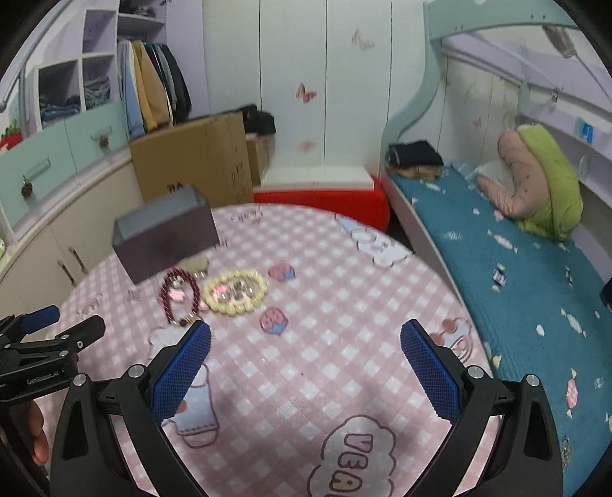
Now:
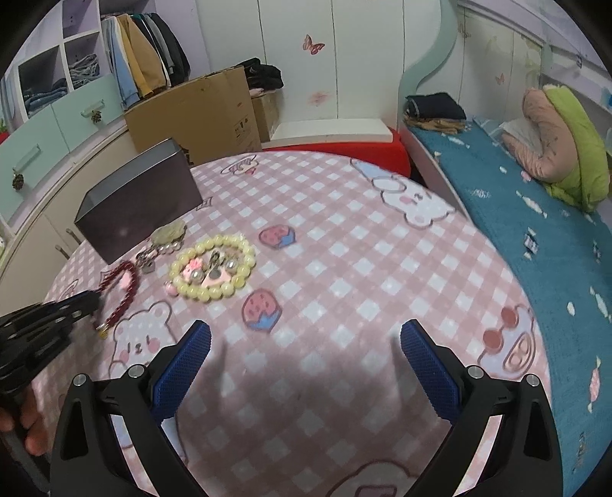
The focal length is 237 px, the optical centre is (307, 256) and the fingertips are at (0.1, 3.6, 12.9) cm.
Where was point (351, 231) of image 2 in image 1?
[334, 270]
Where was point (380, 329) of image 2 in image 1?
[353, 332]
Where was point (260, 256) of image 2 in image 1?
[270, 286]
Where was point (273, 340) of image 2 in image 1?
[283, 339]
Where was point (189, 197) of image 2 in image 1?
[208, 238]
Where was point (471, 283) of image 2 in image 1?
[419, 303]
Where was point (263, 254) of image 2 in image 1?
[272, 284]
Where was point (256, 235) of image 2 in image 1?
[266, 271]
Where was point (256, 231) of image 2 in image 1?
[266, 268]
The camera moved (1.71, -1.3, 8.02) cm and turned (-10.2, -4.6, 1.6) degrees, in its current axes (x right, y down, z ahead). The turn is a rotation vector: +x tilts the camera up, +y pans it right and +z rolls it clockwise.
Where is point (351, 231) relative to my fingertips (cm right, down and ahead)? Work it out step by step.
Same point in image 1: (334, 270)
Lens distortion: small
Corrected for the turn = (334, 270) rotated by (10.2, 4.6, -1.6) degrees = (354, 227)
Shift in y = 227 - 231 = -4 px, too small to triangulate
Depth ~ 19.0 cm
Right of the camera = (x - centre x) * depth / focal length = (351 - 307) * 19.0 / 237 = 3.5 cm
Down from the camera = (y - centre y) * depth / focal length = (231 - 256) * 19.0 / 237 = -2.0 cm
Offset = (right, down, depth) - fingertips = (3.5, -2.0, 19.0) - (0.1, 3.6, 12.9) = (3.4, -5.6, 6.1) cm
Is that point where the fingertips would close? no
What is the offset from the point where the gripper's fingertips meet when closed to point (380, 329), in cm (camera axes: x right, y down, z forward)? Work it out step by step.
Same point in image 1: (353, 332)
Lens distortion: small
Corrected for the turn = (353, 332) rotated by (10.2, 4.6, -1.6) degrees = (372, 287)
Shift in y = 287 - 329 = -42 px
Pixels from centre = 287 - 256 = 31 px
Depth = (focal length * move down - pixels from centre * move ahead) / shift = (237 * (-1.3) - 31 * 8.02) / (-42) = (-308.1 - 248.62) / (-42) = -556.72 / (-42) = 13.3 cm
Right of the camera ~ 4.4 cm
Down from the camera ~ 4.4 cm
Offset = (right, down, depth) - fingertips = (4.4, 4.4, 13.3) - (0.1, 3.6, 12.9) = (4.3, 0.8, 0.4) cm
Is that point where the fingertips would close? maybe
